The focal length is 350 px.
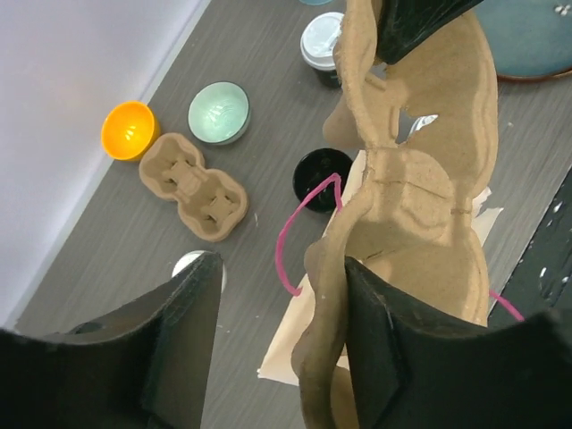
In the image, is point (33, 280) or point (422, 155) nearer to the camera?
point (422, 155)

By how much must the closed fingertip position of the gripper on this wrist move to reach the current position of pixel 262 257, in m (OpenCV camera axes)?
(-0.037, 0.050, 0.433)

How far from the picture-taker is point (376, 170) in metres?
0.132

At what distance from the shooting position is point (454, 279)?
0.157 m

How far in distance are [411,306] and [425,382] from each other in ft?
0.099

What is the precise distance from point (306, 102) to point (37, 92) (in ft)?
1.428

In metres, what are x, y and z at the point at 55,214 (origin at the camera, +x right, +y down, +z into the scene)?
(-0.453, -0.003, 0.682)

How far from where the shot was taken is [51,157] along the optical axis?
62.2cm

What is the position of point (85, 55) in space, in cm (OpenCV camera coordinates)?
(-34.2, -27.2, 58.9)

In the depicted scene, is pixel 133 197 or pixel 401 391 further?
pixel 133 197

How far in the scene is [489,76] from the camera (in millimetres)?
176

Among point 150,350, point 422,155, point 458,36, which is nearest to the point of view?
point 150,350

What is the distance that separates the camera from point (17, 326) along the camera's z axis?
0.684 m

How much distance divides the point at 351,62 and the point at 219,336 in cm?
53.3

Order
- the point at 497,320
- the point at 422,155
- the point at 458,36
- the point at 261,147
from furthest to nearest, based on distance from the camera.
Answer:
the point at 261,147
the point at 497,320
the point at 458,36
the point at 422,155

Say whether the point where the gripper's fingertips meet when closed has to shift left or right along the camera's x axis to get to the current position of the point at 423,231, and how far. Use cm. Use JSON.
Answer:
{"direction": "right", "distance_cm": 5.9}

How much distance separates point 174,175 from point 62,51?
25.9 cm

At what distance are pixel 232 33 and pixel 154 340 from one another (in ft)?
2.367

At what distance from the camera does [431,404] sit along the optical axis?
6.2cm

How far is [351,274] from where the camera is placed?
119 millimetres

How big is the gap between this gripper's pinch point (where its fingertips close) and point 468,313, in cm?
8.6

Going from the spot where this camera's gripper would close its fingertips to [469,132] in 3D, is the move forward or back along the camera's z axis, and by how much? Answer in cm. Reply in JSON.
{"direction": "forward", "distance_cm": 2.3}

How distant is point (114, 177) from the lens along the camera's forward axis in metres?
0.687

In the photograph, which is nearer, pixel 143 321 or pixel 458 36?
pixel 143 321

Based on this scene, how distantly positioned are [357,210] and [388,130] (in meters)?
0.087

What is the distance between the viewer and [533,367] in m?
0.039

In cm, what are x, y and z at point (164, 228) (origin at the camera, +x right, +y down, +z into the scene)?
(-22.4, 2.2, 63.8)
